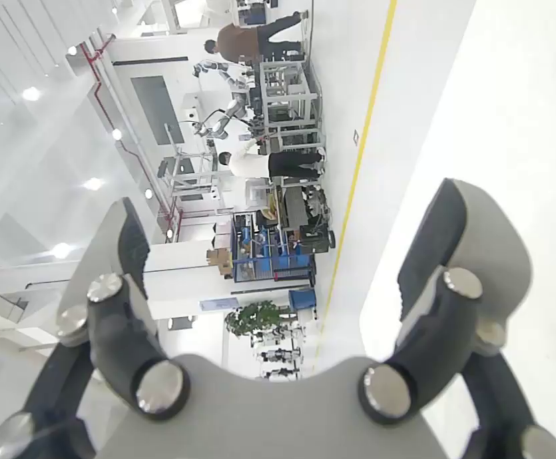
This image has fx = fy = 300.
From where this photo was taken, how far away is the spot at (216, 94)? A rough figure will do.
5.7 m
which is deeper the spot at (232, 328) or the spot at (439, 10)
the spot at (232, 328)
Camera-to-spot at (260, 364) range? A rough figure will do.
7.1 m
